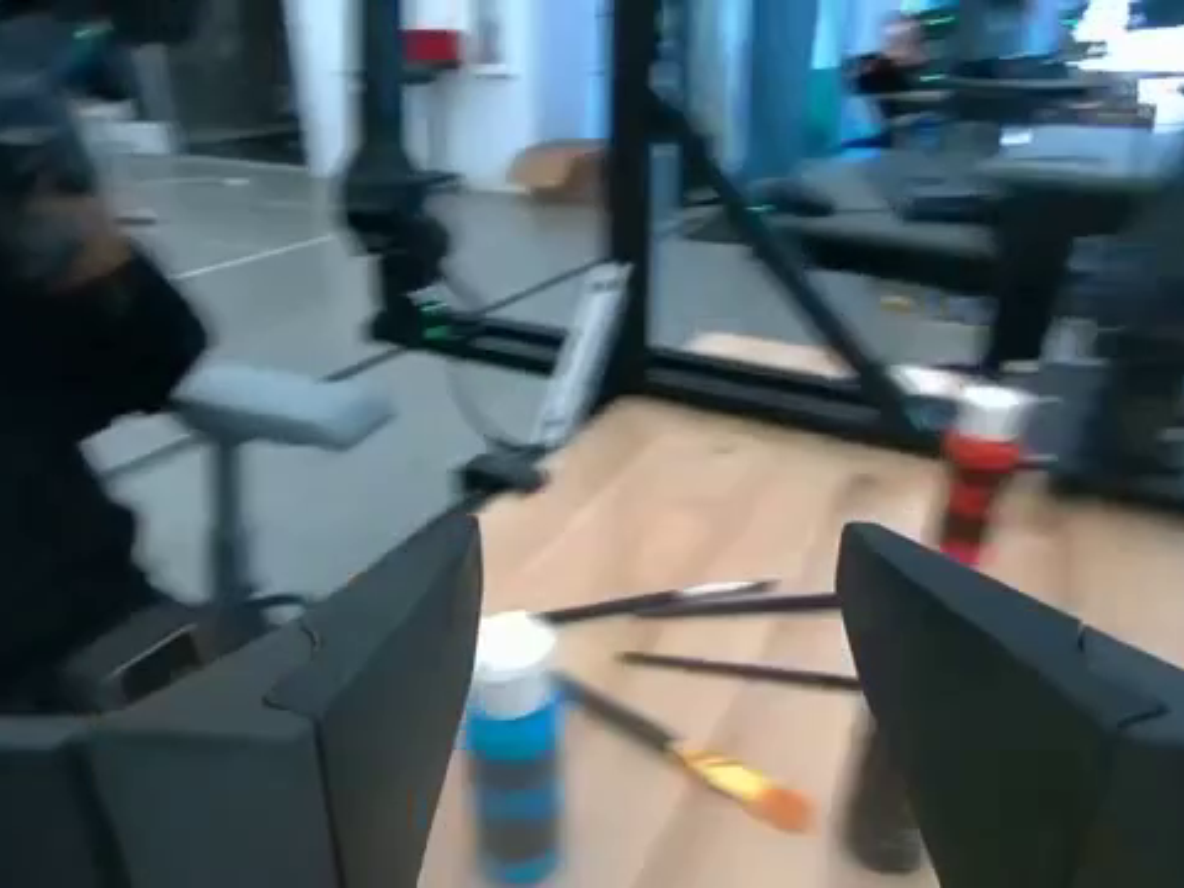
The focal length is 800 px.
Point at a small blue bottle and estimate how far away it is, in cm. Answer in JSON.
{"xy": [514, 701], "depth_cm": 24.6}
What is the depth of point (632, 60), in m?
0.551
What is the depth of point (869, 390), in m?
0.573
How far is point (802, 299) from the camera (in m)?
0.569
